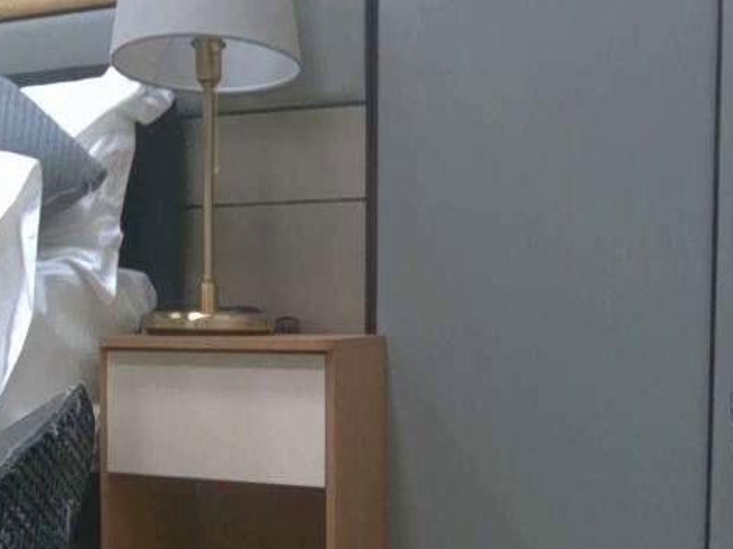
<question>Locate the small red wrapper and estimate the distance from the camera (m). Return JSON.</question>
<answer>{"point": null, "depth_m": null}</answer>
<question>Tell me how far into the scene the point at (x=111, y=386) sits, measured from the camera. (in m) Return JSON.</question>
<answer>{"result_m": 1.13}</answer>
<question>Find a nightstand. Give the pixel, then the depth in m. Return JSON.</question>
<answer>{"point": [240, 528], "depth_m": 1.37}</answer>
<question>In this picture, how far from the camera is the point at (x=660, y=520)? (in m) Return JSON.</question>
<answer>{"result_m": 1.20}</answer>
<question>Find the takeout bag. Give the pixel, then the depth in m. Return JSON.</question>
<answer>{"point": null, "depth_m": null}</answer>
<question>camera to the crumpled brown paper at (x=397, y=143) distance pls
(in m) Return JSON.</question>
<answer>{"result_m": null}</answer>
